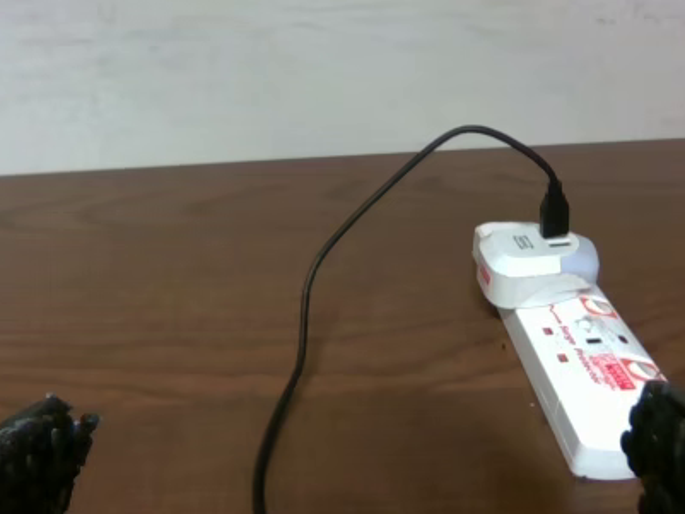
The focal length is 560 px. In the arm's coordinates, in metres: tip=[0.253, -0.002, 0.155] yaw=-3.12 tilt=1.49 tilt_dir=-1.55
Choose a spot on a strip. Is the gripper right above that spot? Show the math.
Strip: pixel (591, 373)
Where the gripper would land: below the image
Error right in the image ≈ 0.124 m
Error up in the image ≈ 0.152 m
Image right, in the arm's axes = (cos(yaw), sin(yaw)) = (cos(-3.12), sin(-3.12)) = (-1.000, -0.022)
Image up, in the arm's axes = (-sin(yaw), cos(yaw)) = (0.022, -1.000)
Move = error right × image right + error up × image up = 0.124 × (-1.000, -0.022) + 0.152 × (0.022, -1.000) = (-0.121, -0.155) m
Target = tip + move = (0.253, -0.002) + (-0.121, -0.155) = (0.132, -0.157) m
Distance to move = √((-0.121)² + (-0.155)²) = 0.197 m
Lined up (within 0.02 m)? 0.197 ≥ 0.02, so no
